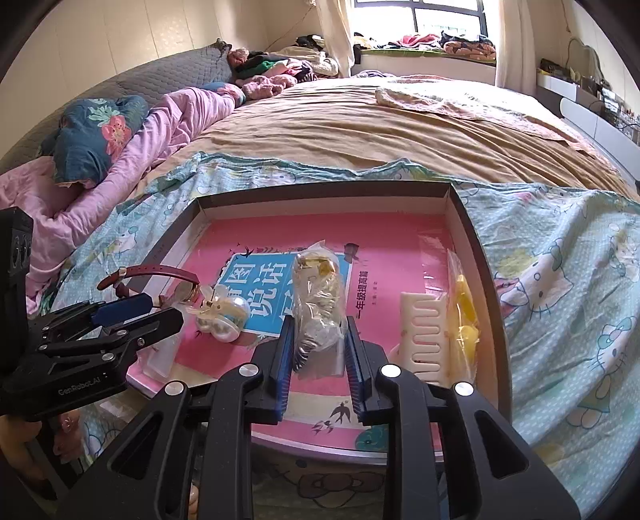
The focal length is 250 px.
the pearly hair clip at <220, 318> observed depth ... 16.4 cm
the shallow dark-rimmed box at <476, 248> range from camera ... 15.4 cm
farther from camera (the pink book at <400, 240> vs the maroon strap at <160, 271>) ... the pink book
